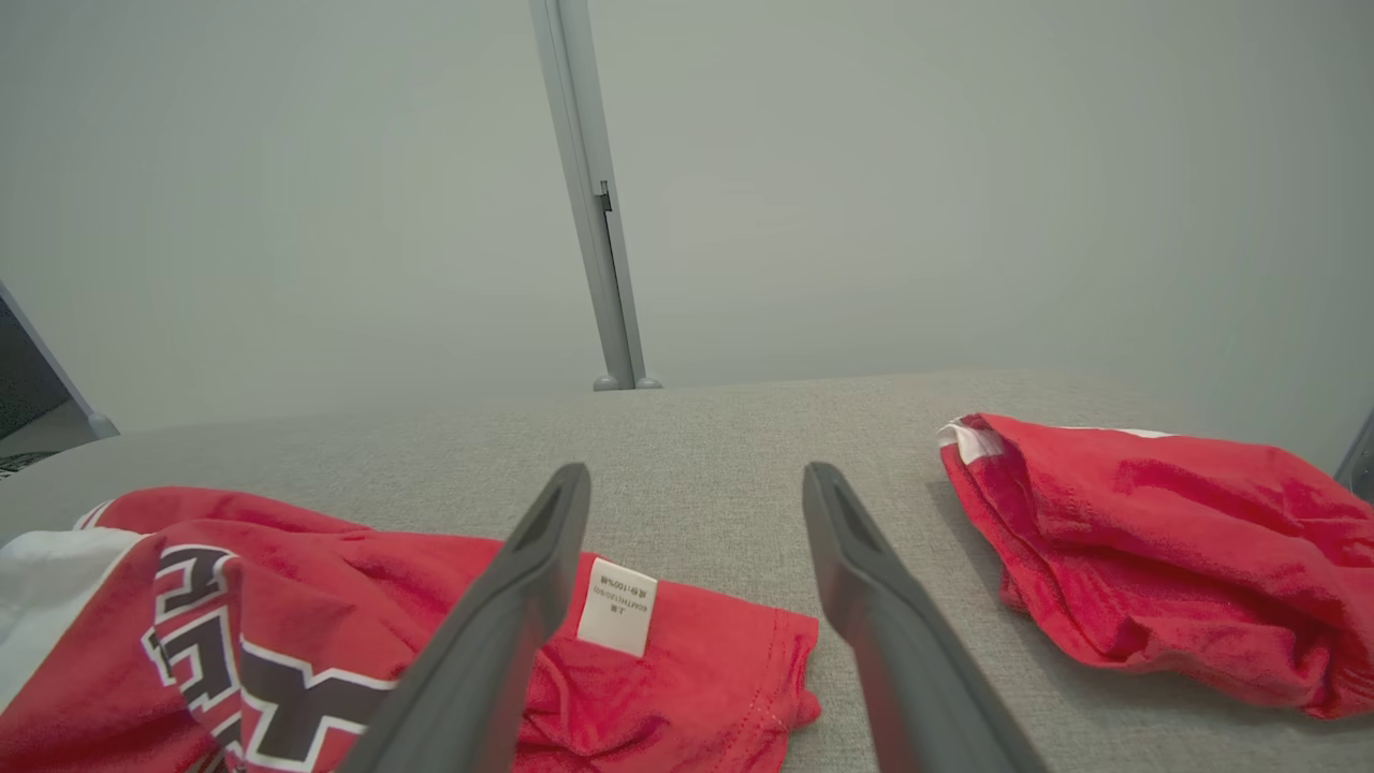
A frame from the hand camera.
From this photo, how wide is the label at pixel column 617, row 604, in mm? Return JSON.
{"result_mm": 24}
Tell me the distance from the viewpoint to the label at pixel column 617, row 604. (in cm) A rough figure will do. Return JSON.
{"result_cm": 19}
